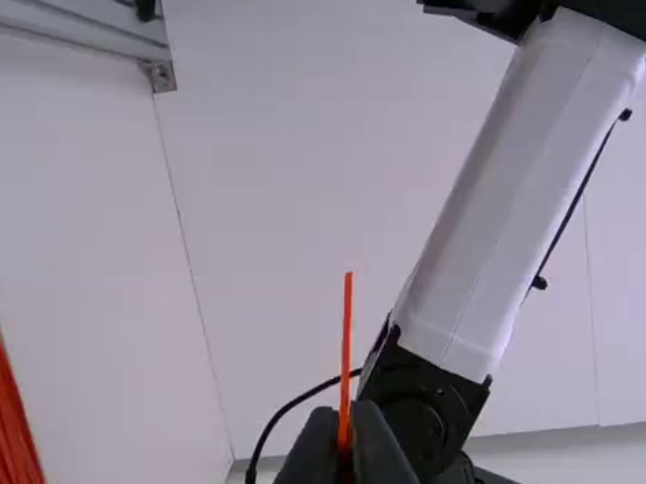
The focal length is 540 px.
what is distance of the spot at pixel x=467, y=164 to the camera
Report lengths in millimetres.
273 millimeters
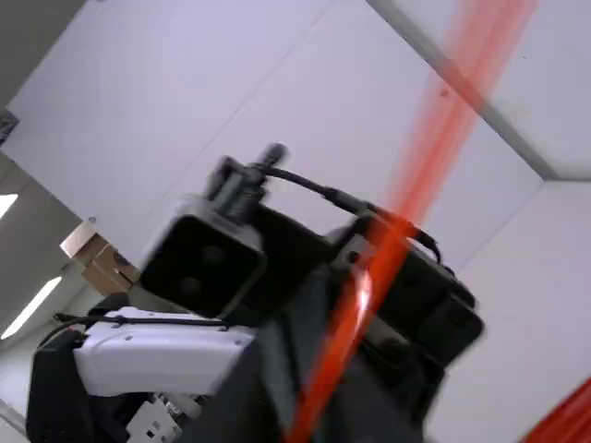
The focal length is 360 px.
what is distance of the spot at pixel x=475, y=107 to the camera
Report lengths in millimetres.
786 millimeters
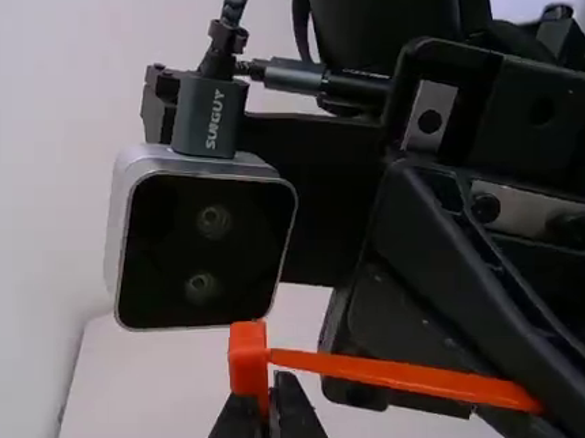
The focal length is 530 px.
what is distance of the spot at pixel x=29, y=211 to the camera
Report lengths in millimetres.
878 millimeters
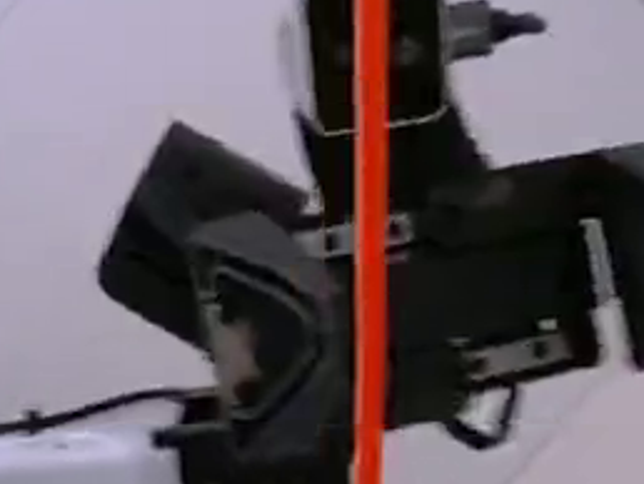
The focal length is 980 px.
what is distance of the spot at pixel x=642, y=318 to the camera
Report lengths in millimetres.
270 millimeters
